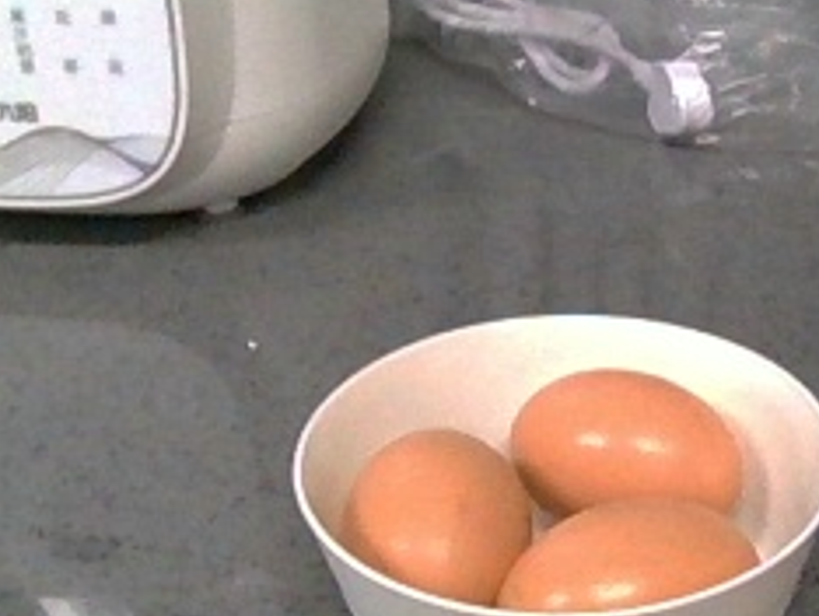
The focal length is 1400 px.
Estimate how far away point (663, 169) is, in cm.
56.9
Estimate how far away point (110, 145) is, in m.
0.465
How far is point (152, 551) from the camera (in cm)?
34.6
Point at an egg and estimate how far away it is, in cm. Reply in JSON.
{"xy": [635, 551], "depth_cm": 27.7}
